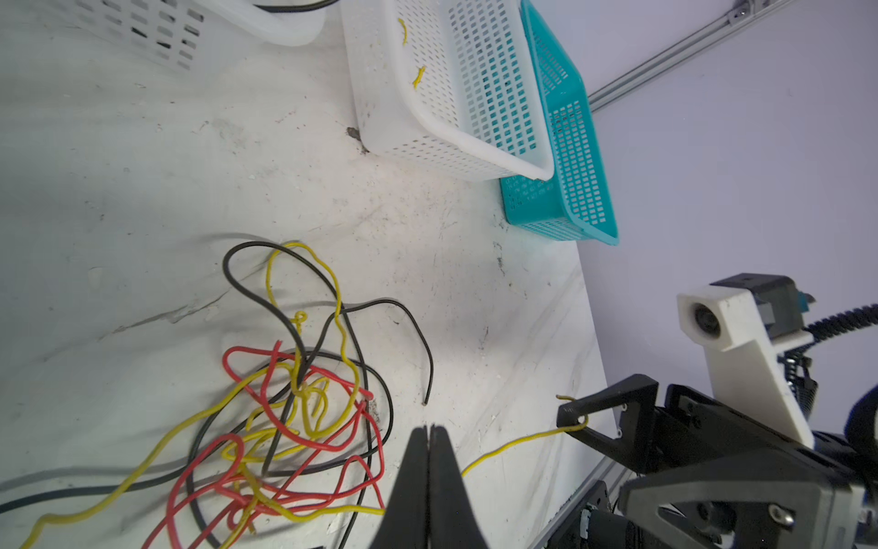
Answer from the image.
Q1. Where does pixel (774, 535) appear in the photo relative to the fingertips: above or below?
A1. below

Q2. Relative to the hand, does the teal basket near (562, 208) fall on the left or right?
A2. right

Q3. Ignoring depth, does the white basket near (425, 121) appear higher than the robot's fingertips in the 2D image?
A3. yes

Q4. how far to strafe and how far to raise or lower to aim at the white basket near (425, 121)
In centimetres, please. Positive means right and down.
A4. (-0.1, -7.8)

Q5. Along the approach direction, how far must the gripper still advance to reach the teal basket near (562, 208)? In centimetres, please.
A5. 32.7

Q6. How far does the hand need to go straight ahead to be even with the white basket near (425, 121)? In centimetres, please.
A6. 18.5

